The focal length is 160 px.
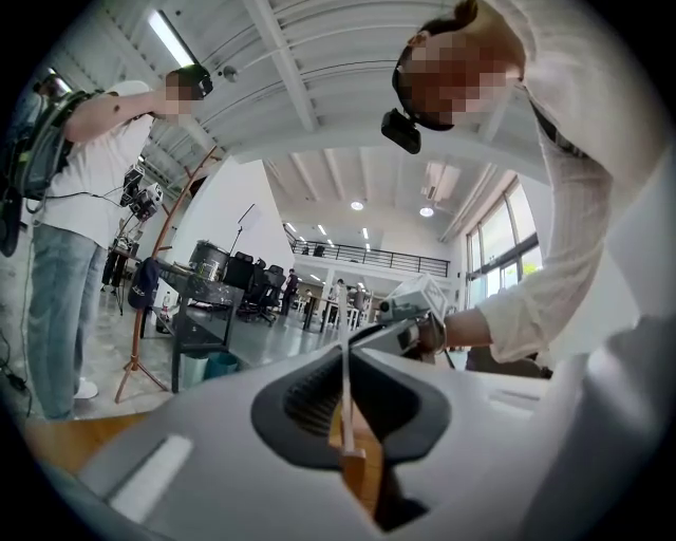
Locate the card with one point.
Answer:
(345,379)

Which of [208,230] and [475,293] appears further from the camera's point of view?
[475,293]

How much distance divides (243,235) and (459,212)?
20.464 feet

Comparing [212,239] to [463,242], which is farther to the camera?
[463,242]

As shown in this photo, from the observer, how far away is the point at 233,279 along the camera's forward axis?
2.408 meters

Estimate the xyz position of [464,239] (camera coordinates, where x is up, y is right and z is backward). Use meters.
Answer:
(1.147, 4.396, -4.852)

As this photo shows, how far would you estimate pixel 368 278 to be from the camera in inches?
247.04

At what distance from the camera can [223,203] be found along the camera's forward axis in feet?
7.128

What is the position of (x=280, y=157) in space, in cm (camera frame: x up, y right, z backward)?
(416.9, -224.7, -493.2)

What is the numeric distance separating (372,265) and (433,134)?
5.109 meters

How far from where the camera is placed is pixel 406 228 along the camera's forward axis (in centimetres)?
601.7

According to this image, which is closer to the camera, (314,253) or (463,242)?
(463,242)

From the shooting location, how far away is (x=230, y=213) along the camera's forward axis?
2410mm

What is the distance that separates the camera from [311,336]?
9.122 ft

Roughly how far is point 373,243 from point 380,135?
5188 millimetres

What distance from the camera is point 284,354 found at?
1532mm

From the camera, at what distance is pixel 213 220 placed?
208.2cm

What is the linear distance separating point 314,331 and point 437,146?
12.011 feet
